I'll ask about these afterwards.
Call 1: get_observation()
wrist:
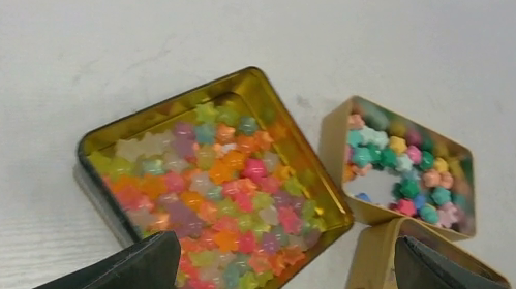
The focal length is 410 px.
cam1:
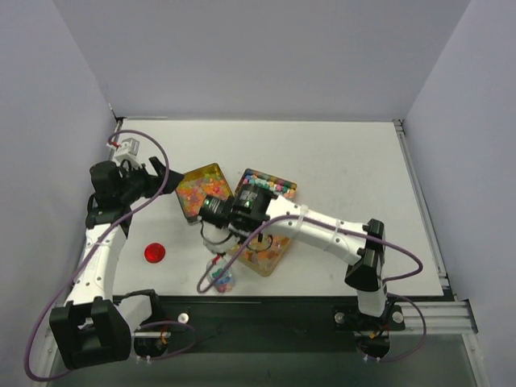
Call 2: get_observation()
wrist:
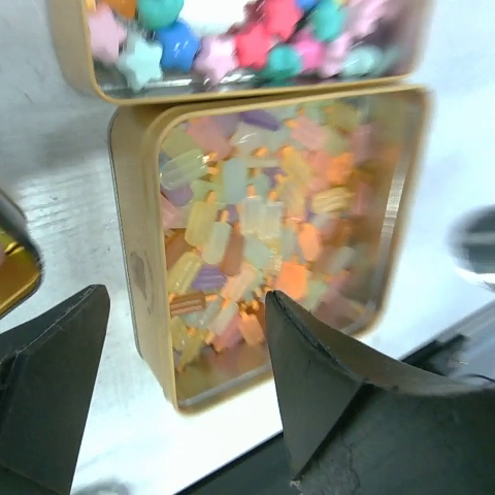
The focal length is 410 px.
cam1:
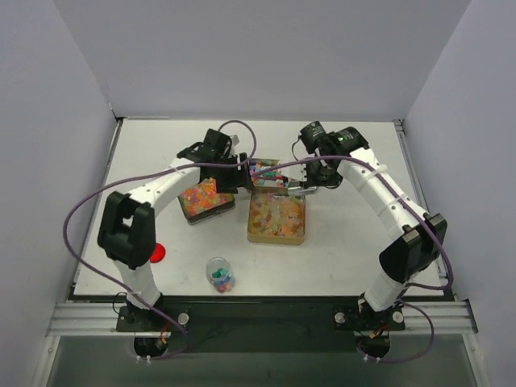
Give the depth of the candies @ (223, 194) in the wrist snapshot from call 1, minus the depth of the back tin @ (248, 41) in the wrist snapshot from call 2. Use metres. 0.146
